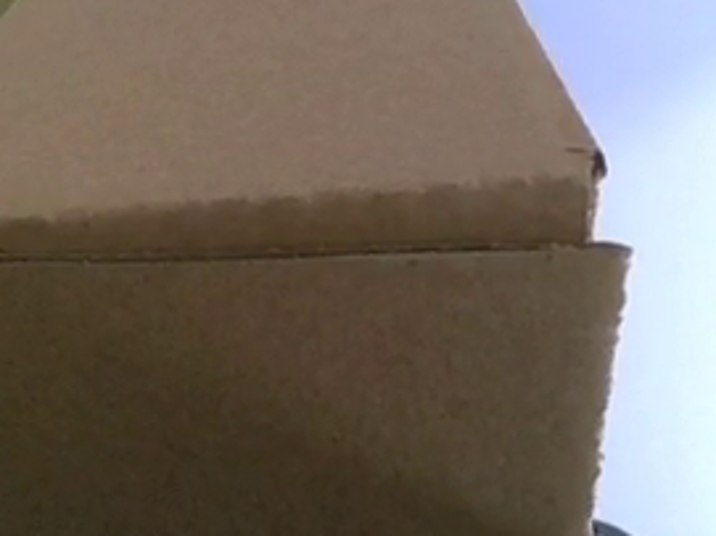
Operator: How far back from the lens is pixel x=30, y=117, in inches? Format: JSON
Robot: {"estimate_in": 3.6}
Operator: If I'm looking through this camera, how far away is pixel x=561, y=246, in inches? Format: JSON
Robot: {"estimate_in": 3.0}
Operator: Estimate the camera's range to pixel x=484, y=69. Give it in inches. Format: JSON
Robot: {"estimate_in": 3.7}
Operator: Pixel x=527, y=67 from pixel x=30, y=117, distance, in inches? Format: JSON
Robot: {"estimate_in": 1.8}
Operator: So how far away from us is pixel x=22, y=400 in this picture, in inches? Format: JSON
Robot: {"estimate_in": 3.3}
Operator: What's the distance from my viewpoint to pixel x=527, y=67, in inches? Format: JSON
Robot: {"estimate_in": 3.7}
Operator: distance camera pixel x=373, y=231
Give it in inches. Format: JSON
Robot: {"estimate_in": 3.1}
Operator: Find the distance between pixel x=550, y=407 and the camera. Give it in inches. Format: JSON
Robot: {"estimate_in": 3.3}
